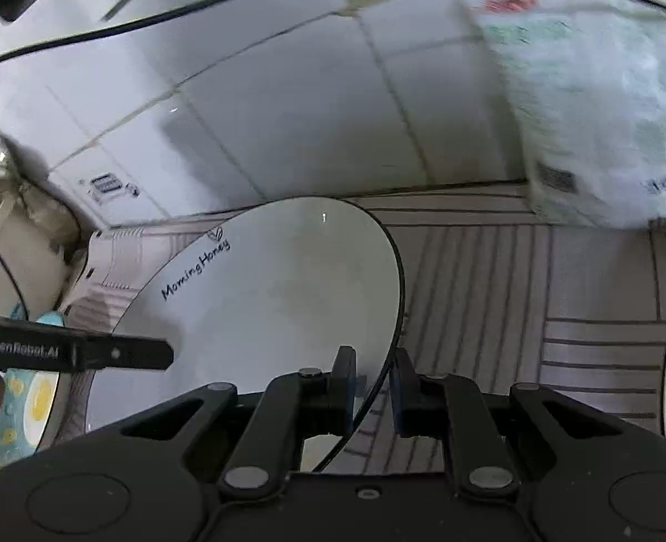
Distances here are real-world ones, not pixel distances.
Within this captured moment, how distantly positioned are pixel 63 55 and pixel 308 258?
27.1 centimetres

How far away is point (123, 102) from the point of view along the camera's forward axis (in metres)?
0.28

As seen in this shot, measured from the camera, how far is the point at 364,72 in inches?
8.31

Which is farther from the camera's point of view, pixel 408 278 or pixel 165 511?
pixel 408 278

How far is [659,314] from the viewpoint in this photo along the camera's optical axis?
0.13 meters

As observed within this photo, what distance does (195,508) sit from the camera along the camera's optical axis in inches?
1.93

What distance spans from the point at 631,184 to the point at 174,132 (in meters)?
0.31

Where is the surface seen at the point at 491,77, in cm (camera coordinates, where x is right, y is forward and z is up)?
(8.2, 18.7, 10.2)

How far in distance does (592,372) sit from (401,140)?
17.6 cm

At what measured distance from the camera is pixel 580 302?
6.10 inches

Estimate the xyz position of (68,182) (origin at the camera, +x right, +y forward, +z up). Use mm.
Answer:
(-334, 431, 108)

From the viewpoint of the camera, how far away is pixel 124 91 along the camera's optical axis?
27.3 centimetres

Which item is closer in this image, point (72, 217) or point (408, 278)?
point (408, 278)

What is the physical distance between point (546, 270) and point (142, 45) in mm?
282

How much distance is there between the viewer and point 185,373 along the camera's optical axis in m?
0.20

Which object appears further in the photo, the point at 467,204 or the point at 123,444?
the point at 467,204

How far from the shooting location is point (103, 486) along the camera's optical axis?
0.05 m
